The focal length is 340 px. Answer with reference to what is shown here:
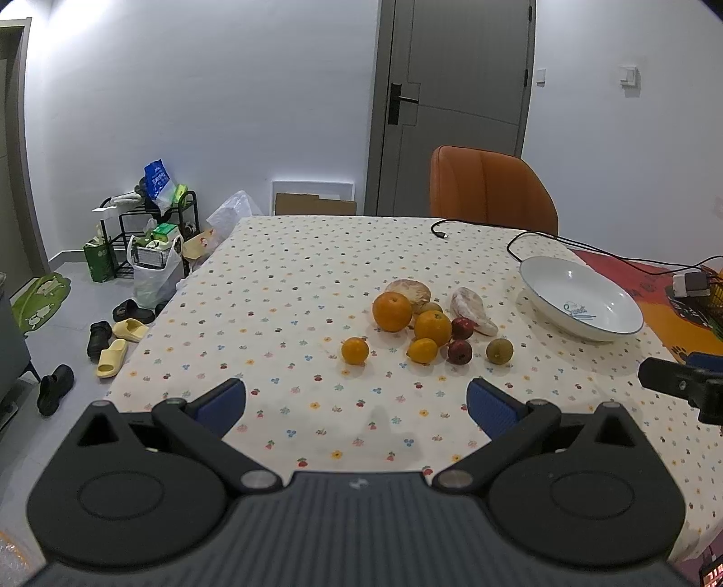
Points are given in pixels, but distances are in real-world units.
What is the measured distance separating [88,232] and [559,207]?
9.395 ft

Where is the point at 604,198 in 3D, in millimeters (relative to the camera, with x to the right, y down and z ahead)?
(968, -409, 1015)

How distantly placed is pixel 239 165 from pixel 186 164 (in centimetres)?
32.9

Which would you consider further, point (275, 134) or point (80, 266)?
point (80, 266)

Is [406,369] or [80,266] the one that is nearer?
[406,369]

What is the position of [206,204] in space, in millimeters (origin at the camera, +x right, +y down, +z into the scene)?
(-874, -567, 1750)

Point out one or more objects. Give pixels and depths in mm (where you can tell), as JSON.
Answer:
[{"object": "orange", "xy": [392, 310], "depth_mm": 334}, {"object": "peeled fruit", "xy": [410, 291]}]

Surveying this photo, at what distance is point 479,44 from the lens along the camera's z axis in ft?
4.34

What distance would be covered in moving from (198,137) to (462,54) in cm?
150.0

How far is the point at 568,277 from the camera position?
18.16 inches

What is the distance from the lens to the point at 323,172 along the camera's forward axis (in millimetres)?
1712

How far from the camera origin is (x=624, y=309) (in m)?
0.38

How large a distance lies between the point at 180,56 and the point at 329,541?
6.887 ft

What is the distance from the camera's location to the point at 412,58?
1.38 meters

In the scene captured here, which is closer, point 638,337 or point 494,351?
point 494,351

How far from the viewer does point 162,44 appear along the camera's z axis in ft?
3.99

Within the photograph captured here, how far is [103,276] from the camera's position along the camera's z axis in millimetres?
1678

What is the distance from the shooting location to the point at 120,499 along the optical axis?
4.3cm
